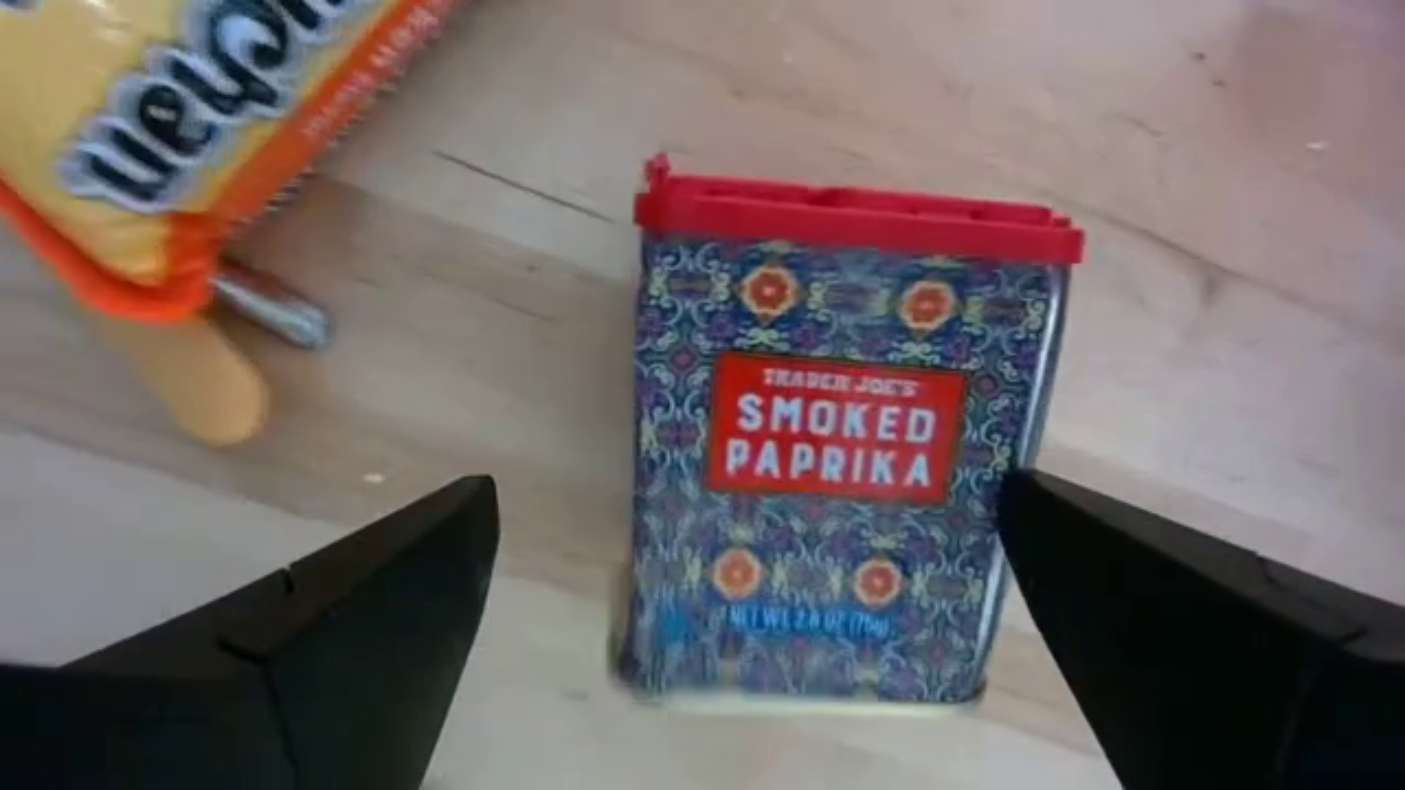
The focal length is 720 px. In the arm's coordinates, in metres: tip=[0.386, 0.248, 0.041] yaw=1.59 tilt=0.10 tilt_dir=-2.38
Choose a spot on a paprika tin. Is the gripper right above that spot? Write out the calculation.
Paprika tin: at (846, 439)
Where the gripper would land: (767, 507)
Gap right in the picture ≈ 0.011 m
Gap up in the picture ≈ 0.012 m
Picture right, in the arm's axes = (cos(yaw), sin(yaw)) = (cos(1.59), sin(1.59)) = (-0.019, 1.000)
Picture up, in the arm's axes = (-sin(yaw), cos(yaw)) = (-1.000, -0.019)
Move = gap right × picture right + gap up × picture up = 0.011 × (-0.019, 1.000) + 0.012 × (-1.000, -0.019) = (-0.012, 0.011) m
Target = tip + move = (0.386, 0.248) + (-0.012, 0.011) = (0.374, 0.259) m
Length of the move = √((-0.012)² + 0.011²) = 0.016 m
Lined up (within 0.02 m)? 0.016 < 0.02, so yes
